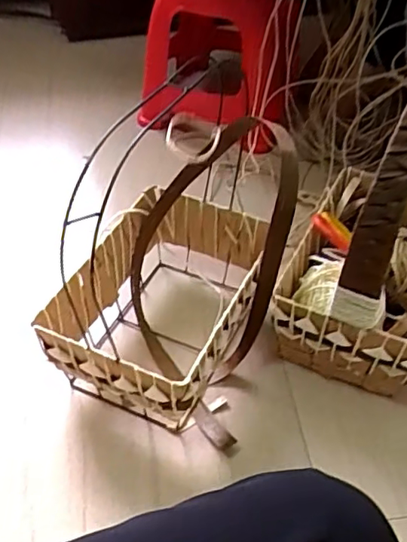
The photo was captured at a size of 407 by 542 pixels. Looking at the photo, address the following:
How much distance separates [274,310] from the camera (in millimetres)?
832

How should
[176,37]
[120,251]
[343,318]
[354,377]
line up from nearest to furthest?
1. [343,318]
2. [354,377]
3. [120,251]
4. [176,37]

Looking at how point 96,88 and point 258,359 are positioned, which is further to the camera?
point 96,88

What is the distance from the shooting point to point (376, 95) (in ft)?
3.849

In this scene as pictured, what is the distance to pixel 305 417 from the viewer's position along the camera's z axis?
2.846 feet

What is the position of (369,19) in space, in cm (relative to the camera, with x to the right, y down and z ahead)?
(30.2, -45.2, 112.5)

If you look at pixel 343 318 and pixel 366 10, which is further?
pixel 366 10

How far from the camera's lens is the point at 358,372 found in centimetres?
84.5

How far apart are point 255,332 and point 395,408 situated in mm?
241

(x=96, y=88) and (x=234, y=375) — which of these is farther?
(x=96, y=88)

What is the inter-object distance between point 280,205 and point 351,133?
1.771 feet

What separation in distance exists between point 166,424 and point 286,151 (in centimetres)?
40.5

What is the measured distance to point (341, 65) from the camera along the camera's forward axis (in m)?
1.205

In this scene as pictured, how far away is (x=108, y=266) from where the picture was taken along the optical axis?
2.906 feet

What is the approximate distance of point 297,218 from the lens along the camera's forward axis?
1183 mm

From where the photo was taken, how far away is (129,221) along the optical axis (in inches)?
35.82

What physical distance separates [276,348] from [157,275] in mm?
266

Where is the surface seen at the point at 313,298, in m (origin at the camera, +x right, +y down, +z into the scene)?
(0.157, 0.040, 0.847)

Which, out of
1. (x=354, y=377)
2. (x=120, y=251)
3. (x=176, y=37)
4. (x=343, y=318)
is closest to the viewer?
(x=343, y=318)

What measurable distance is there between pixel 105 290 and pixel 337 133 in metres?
0.624

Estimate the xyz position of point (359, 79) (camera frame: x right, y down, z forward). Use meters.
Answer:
(0.291, -0.354, 1.146)

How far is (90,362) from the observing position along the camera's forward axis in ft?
2.492

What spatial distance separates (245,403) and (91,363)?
24.7cm
